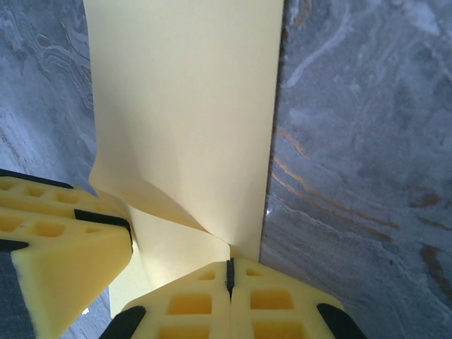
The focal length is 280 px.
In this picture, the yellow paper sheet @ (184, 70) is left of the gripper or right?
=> left
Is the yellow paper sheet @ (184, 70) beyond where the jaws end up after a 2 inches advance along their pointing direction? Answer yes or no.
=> no
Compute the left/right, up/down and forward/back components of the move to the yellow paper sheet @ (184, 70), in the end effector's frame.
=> left: 0.6 inches, up: 2.5 inches and forward: 1.1 inches
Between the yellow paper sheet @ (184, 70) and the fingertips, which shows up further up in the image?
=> the yellow paper sheet @ (184, 70)
